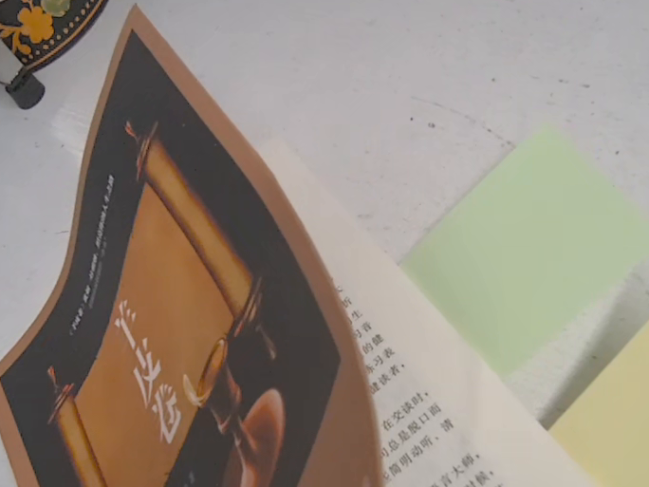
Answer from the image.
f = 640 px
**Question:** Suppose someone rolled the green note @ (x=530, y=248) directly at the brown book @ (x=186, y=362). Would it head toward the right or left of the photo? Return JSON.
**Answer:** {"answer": "left"}

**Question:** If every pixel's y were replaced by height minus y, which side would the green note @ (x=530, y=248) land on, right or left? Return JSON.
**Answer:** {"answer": "right"}

